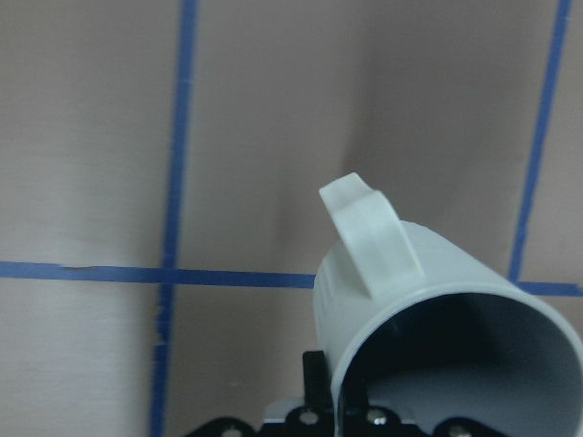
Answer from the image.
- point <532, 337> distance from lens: 16.0 centimeters
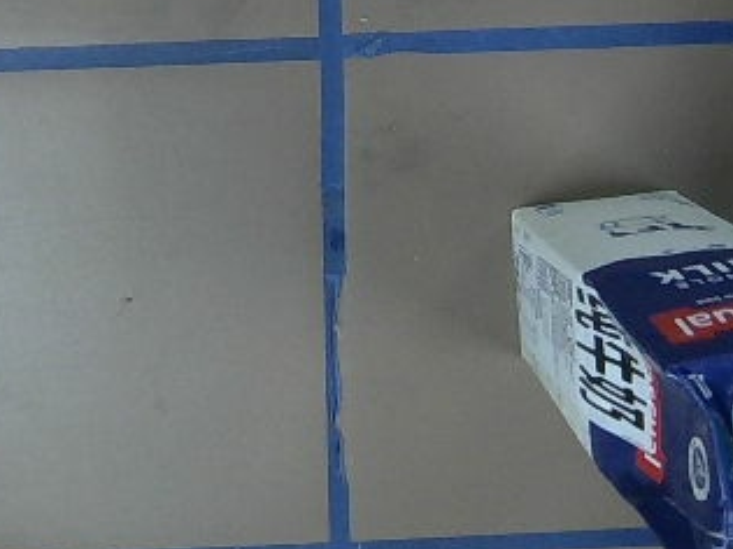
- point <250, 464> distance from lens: 51.1 centimeters
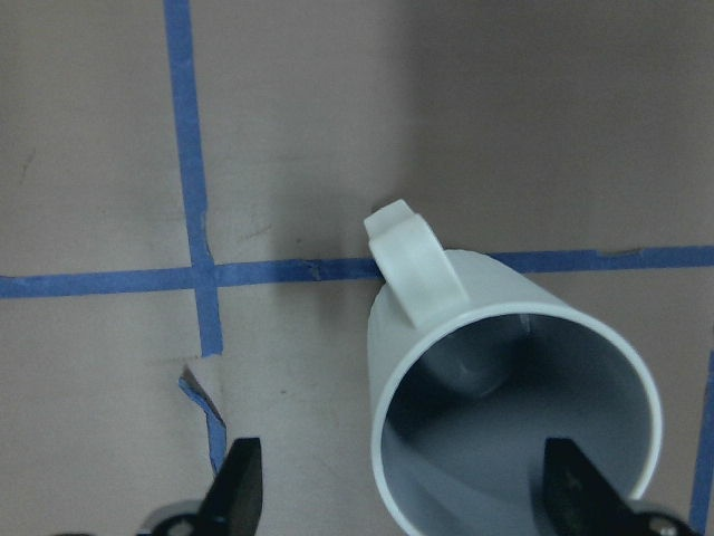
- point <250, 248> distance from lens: 22.6 centimeters
